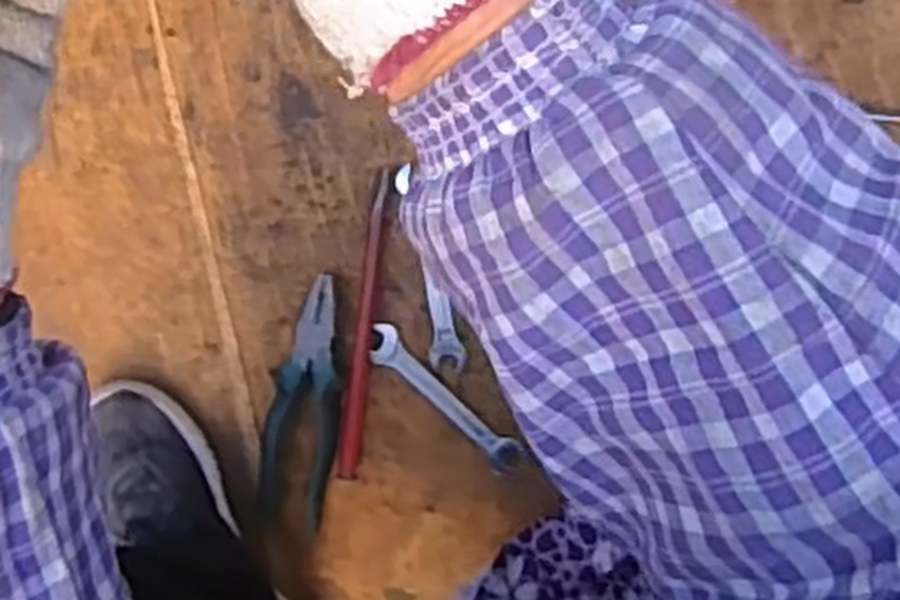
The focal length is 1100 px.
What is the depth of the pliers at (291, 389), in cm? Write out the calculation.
Opposite edges: (316, 279), (275, 523)
Real span across the line of sight ≈ 18.6 cm
Apparent span = √((316 - 275)² + (523 - 279)²) = 247 px
Distance = focal length × real span / apparent span = 1100 × 18.6 / 247 = 82.8 cm
